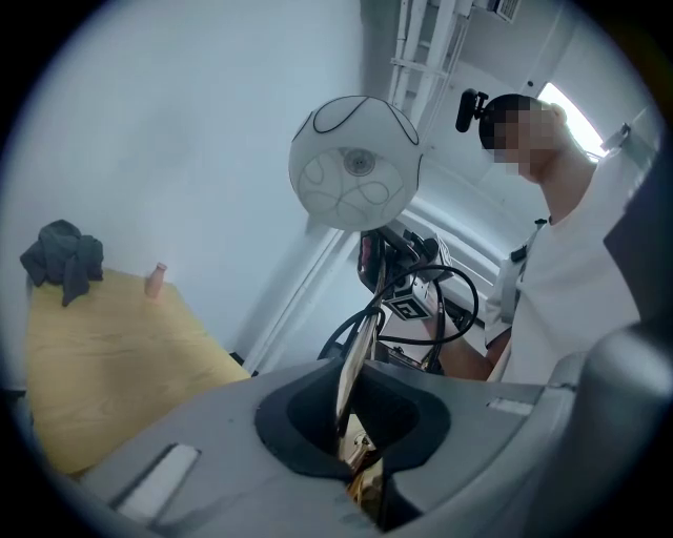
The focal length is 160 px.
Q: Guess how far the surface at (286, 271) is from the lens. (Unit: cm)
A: about 148.8 centimeters
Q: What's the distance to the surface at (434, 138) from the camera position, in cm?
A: about 144.4 centimeters
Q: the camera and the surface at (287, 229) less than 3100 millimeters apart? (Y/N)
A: Y
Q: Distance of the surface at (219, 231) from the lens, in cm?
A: about 73.9 centimeters
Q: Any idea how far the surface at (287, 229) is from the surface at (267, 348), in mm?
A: about 1027 millimeters
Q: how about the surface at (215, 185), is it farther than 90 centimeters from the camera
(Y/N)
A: N
